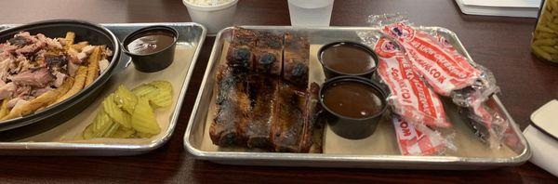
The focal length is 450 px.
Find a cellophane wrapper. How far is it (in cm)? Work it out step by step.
Pixel: (446, 73)
Edges: (370, 16), (506, 127)
Size in the image = √((506 - 370)² + (127 - 16)²) = 176 px
True size ≈ 17.4 cm
Depth = focal length · true size / size in the image = 450 · 17.4 / 176 = 44.5 cm
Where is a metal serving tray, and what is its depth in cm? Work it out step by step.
Pixel: (340, 146)
Edges: (195, 104), (527, 146)
Size in the image = √((527 - 195)² + (146 - 104)²) = 335 px
True size ≈ 30.4 cm
Depth = focal length · true size / size in the image = 450 · 30.4 / 335 = 40.8 cm
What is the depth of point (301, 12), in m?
0.588
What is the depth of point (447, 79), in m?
0.443
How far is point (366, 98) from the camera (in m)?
0.432
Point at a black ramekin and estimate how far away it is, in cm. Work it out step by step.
Pixel: (349, 122)
Edges: (347, 75), (358, 138)
Size in the image = √((358 - 347)² + (138 - 75)²) = 64 px
True size ≈ 5.9 cm
Depth = focal length · true size / size in the image = 450 · 5.9 / 64 = 41.5 cm
